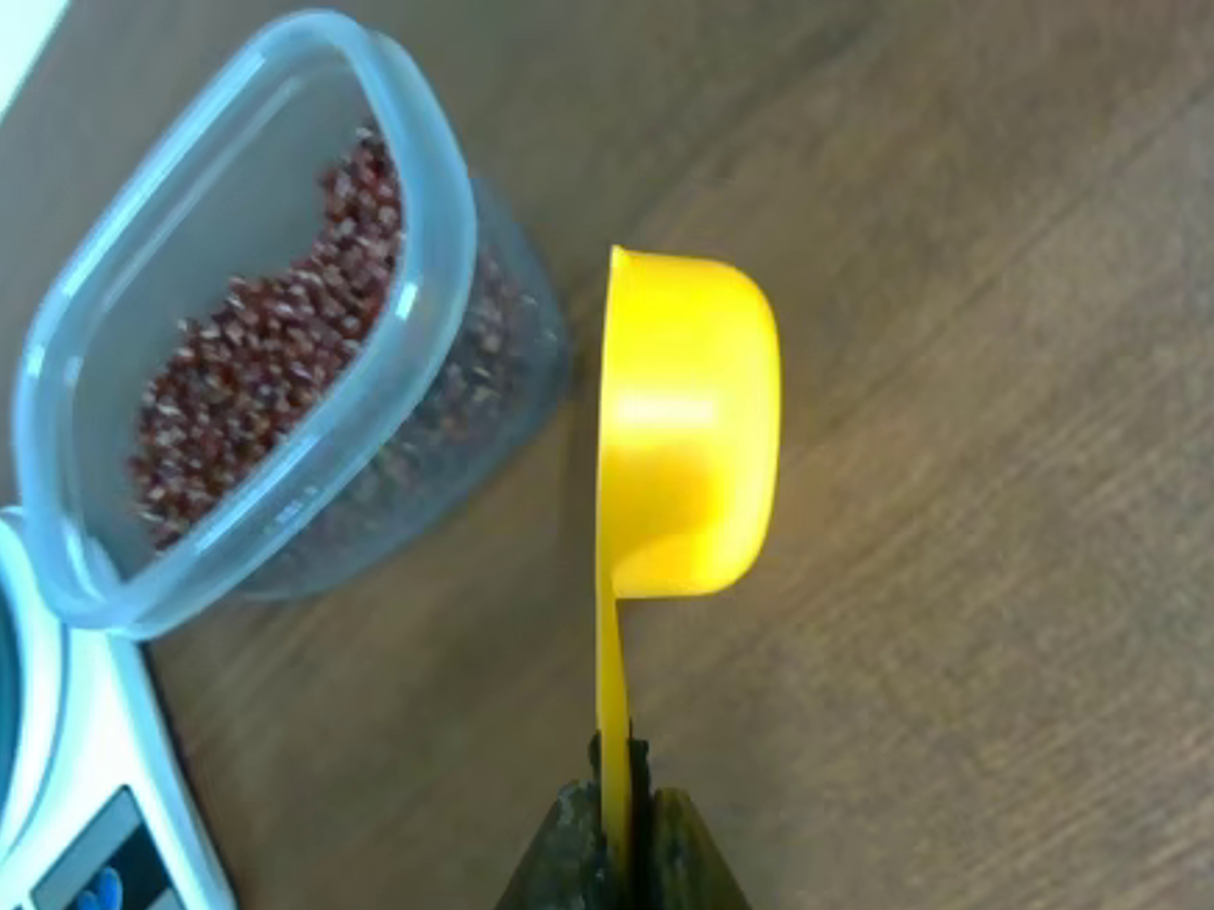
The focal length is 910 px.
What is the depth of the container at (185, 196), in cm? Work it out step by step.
Real size: about 12.3 cm
Edges: (132, 179), (375, 559)
Size in the image = sqrt((375 - 132)^2 + (559 - 179)^2) = 451 px
Depth = focal length * real size / size in the image = 910 * 12.3 / 451 = 24.8 cm
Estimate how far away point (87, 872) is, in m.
0.297
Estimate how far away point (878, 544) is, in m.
0.198
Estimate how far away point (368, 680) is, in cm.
27.3
